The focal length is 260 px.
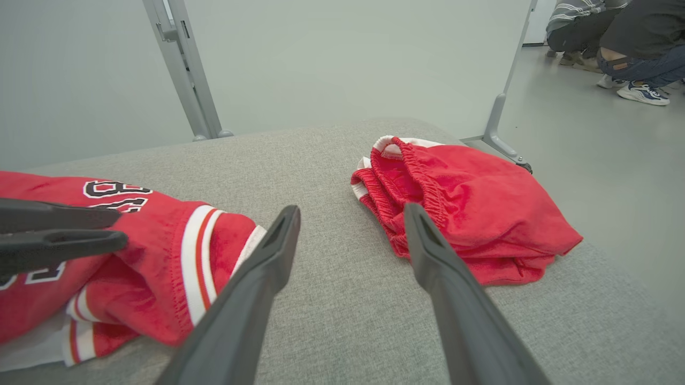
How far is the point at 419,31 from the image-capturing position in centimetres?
70.4

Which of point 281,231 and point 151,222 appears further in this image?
point 151,222

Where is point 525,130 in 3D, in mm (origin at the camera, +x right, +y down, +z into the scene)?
(978, -332, 1361)

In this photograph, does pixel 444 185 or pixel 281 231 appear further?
pixel 444 185

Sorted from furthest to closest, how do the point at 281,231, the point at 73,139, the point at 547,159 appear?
the point at 547,159
the point at 73,139
the point at 281,231

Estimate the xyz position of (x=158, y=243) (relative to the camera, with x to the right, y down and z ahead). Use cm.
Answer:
(-10.9, 3.0, 15.6)

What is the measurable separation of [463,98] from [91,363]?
102.2 centimetres

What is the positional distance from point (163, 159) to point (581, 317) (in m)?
0.459

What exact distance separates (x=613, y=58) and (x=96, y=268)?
249.0cm

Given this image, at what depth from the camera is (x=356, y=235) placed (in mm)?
231

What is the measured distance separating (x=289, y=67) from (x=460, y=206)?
590 mm

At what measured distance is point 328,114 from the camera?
76.4 cm

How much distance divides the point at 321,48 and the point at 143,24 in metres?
0.379

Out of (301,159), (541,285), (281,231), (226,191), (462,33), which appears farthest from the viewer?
(462,33)

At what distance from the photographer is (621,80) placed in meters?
1.651

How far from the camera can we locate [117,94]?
577 millimetres

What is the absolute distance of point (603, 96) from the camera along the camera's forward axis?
1.670 metres

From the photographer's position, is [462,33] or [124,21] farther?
[462,33]

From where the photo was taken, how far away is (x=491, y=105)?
949mm

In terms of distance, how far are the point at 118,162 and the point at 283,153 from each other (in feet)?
0.753

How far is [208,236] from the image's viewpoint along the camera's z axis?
167 mm

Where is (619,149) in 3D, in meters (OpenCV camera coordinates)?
(1.329, -0.208, 1.184)

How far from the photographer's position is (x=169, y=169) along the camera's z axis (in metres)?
0.320
